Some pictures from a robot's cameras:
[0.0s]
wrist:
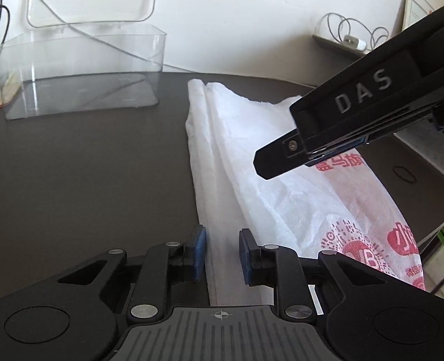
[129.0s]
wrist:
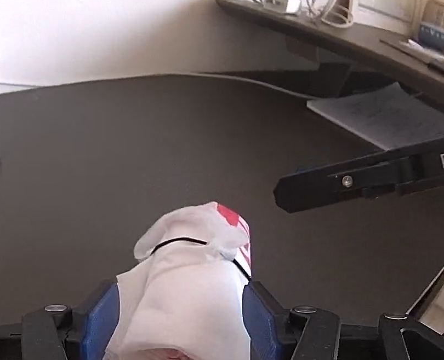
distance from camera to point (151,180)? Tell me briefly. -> The depth of point (151,180) is 36.1 cm.
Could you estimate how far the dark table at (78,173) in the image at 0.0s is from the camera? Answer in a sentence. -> The dark table at (78,173) in the image at 0.0s is at a depth of 22.0 cm.
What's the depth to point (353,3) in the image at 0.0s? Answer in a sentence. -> The distance from the camera to point (353,3) in the image at 0.0s comes out to 52.8 cm.
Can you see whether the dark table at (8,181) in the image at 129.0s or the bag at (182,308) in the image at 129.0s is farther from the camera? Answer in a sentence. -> Between the dark table at (8,181) in the image at 129.0s and the bag at (182,308) in the image at 129.0s, the more distant from the lens is the dark table.
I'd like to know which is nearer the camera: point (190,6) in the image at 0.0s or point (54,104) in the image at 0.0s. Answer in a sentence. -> Of point (190,6) in the image at 0.0s and point (54,104) in the image at 0.0s, the one in front from the camera's view is point (54,104) in the image at 0.0s.
